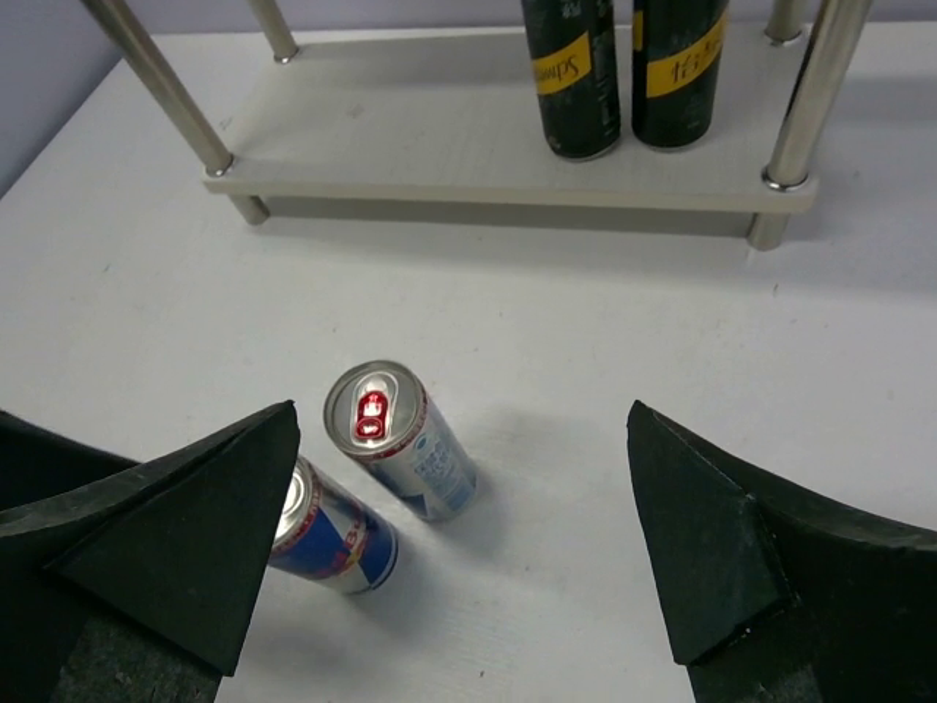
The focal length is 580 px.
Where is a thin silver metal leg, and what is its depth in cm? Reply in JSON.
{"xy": [281, 51], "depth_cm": 57.5}
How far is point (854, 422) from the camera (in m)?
0.362
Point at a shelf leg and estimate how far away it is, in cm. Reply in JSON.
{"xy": [838, 40], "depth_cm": 29.6}
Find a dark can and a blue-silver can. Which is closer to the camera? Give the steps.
Dark can: at (571, 32), depth ≈ 34.5 cm
Blue-silver can: at (333, 541), depth ≈ 28.8 cm
Depths: 28.8 < 34.5
Answer: blue-silver can
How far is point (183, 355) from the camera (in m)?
0.497
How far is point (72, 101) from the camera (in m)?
0.751
